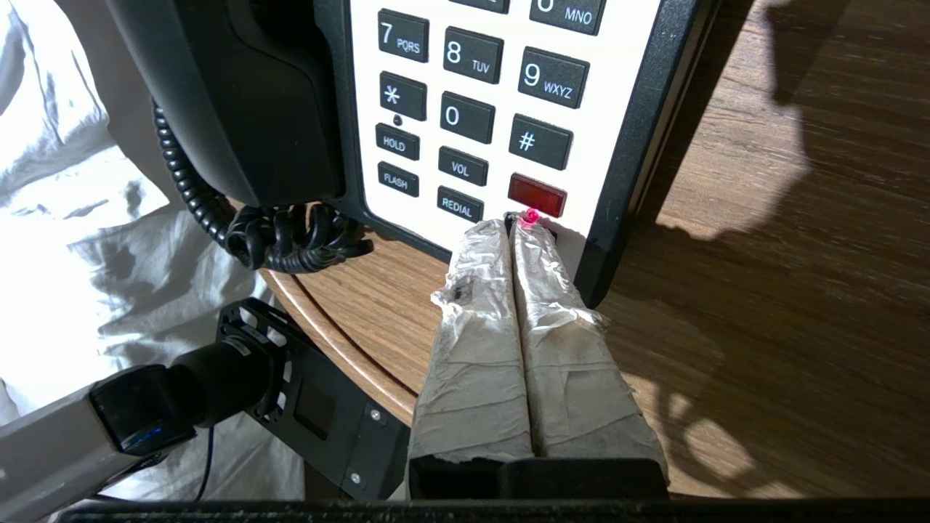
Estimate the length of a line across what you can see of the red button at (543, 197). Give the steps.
Physical size: about 1.4 cm
Endpoints: (509, 185), (563, 205)
Size in the image = sqrt((563 - 509)^2 + (205 - 185)^2) = 58 px
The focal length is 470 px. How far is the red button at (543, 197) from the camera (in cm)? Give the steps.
Depth = focal length * physical size / size in the image = 470 * 1.4 / 58 = 11.3 cm
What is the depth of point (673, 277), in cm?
13.8
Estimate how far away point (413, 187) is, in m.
0.13
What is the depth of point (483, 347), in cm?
8.4
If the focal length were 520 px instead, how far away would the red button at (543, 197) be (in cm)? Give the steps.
Depth = focal length * physical size / size in the image = 520 * 1.4 / 58 = 12.6 cm
